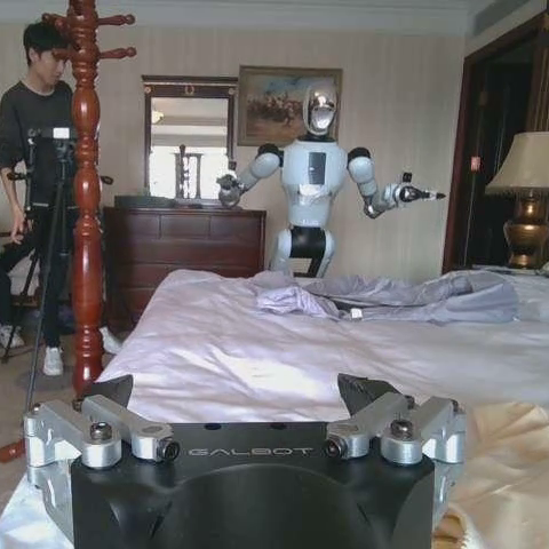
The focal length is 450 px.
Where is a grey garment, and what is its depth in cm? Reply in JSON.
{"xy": [478, 296], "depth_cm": 118.7}
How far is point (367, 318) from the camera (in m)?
1.203
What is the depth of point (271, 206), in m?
3.749
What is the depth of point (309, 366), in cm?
78.4
